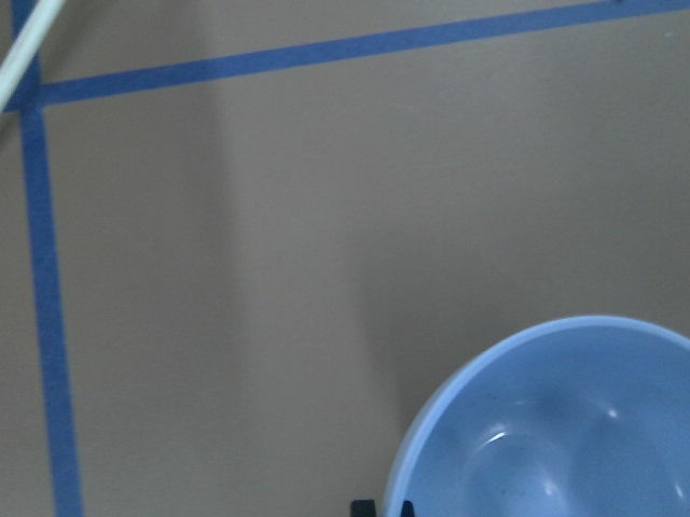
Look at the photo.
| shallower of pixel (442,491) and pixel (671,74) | pixel (442,491) |
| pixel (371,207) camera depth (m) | 0.217 |
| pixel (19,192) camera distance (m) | 0.209 |
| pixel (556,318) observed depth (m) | 0.215 |
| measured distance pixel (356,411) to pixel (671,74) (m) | 0.204 |
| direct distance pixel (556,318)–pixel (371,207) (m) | 0.088 |
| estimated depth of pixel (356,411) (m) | 0.202 |
